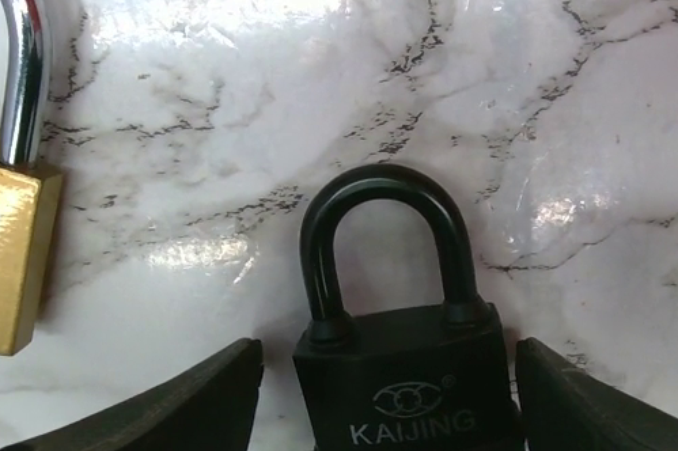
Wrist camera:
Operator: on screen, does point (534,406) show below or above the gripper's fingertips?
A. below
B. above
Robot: A
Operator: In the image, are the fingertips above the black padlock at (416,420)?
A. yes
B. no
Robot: A
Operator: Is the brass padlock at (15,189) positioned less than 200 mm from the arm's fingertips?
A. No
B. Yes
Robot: B
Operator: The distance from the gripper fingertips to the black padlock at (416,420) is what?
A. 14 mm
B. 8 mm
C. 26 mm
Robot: C
